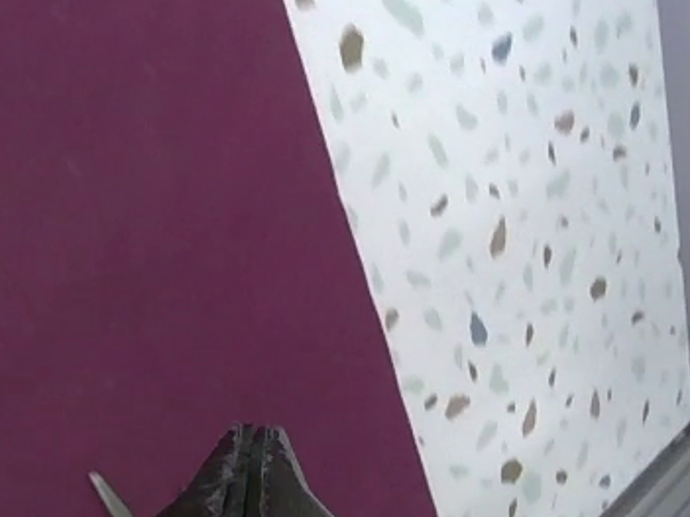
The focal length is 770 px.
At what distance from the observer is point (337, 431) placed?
1.207ft

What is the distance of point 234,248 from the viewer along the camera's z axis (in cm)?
32.2

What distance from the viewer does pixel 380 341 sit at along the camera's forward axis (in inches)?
15.01

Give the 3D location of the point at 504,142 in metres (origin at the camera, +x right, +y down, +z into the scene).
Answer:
(0.088, -0.064, 0.438)

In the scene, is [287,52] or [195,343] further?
[287,52]

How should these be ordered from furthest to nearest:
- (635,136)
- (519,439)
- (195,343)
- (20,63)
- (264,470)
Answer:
(635,136)
(519,439)
(195,343)
(20,63)
(264,470)

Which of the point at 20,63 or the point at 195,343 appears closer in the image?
the point at 20,63

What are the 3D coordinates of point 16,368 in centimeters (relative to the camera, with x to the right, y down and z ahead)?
(-11.7, 3.9, 26.3)

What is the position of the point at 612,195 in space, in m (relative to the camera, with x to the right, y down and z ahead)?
(0.175, -0.041, 0.518)

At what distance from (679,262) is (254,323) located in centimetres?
38.8

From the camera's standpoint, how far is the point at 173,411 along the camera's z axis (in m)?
0.307

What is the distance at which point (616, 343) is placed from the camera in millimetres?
539

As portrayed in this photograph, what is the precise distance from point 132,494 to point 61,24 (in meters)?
0.179

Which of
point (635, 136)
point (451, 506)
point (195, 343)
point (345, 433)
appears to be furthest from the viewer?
point (635, 136)

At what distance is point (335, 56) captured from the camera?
1.158ft

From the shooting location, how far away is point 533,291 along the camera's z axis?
46.8cm

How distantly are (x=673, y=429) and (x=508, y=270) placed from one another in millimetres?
262

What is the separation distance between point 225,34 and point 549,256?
0.254 meters

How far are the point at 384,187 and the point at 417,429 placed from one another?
0.131m

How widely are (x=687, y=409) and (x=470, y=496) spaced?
0.267 meters

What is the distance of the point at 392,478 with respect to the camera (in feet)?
1.297

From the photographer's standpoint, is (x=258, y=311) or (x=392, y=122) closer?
(x=258, y=311)

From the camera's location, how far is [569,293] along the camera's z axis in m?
0.494
